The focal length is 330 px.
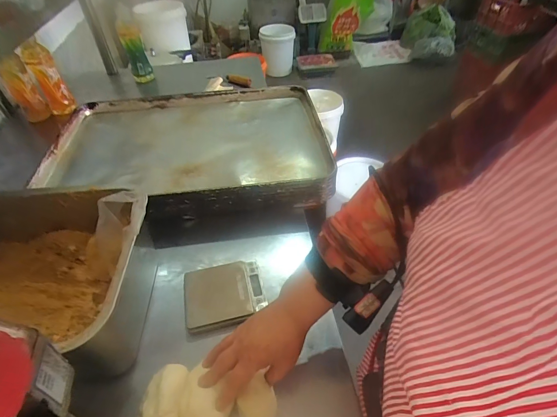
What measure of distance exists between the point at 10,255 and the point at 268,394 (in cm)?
47.5

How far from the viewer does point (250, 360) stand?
1.264 feet

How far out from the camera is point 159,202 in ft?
1.964

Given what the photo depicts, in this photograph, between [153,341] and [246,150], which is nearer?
[153,341]

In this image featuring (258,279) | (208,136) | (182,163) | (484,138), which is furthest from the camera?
(208,136)

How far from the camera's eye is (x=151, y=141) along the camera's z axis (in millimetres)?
779

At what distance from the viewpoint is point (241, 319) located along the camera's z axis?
0.496 m

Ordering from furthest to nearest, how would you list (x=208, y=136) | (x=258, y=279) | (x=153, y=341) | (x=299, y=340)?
(x=208, y=136) → (x=258, y=279) → (x=153, y=341) → (x=299, y=340)

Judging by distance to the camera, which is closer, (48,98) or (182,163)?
(182,163)

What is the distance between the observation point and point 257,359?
38.5cm

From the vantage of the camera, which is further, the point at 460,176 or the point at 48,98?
the point at 48,98

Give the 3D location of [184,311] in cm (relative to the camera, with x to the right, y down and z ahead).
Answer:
(-15.2, 16.8, 52.8)

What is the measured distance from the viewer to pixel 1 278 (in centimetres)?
52.0

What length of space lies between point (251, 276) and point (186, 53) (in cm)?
172.6

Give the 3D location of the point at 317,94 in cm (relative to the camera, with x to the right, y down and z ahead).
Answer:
(24.8, -72.2, 205.5)

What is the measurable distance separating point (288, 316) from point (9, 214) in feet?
1.530

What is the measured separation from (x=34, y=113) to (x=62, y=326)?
31.20 inches

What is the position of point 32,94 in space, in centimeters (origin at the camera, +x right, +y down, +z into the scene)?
(-68.4, -31.8, 90.4)

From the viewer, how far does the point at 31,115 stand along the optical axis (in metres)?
0.939

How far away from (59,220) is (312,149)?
0.492 meters

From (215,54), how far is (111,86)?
5.358ft

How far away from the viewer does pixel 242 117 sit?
815 millimetres

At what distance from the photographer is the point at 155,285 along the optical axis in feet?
1.820
